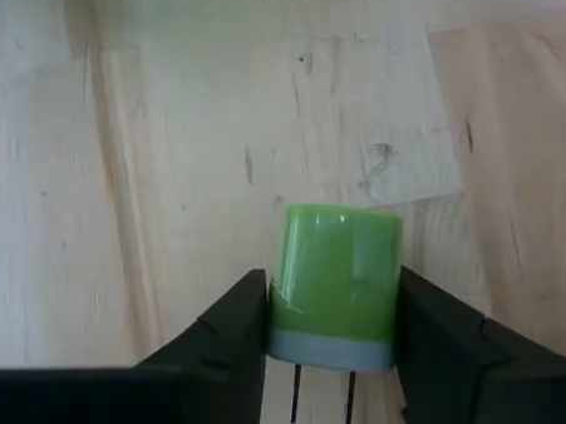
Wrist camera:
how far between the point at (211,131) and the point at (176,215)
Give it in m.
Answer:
Around 0.026 m, point to point.
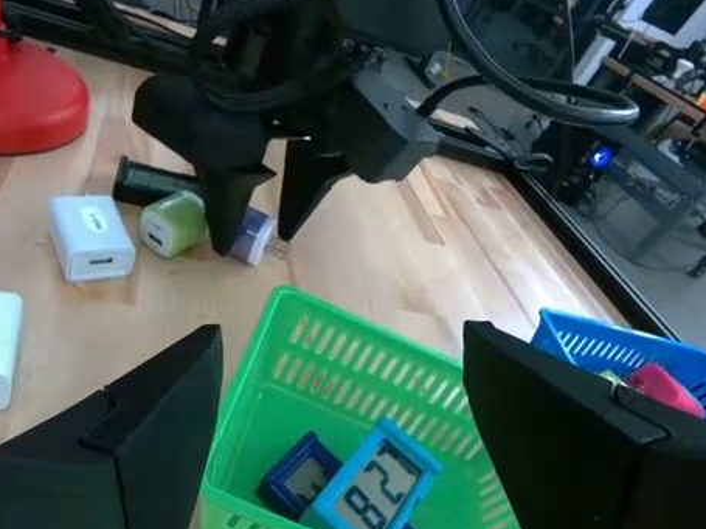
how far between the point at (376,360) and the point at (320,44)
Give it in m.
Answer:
Around 0.164 m, point to point.
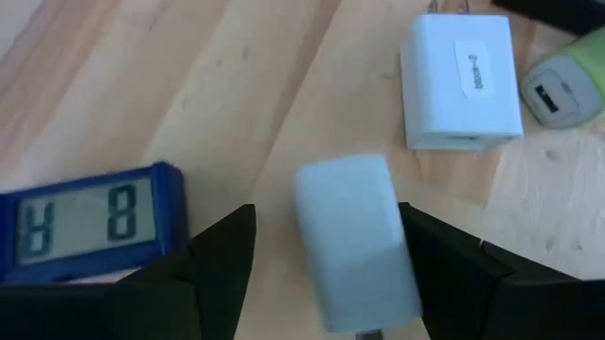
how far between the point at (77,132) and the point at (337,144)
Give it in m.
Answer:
Around 0.107 m, point to point.
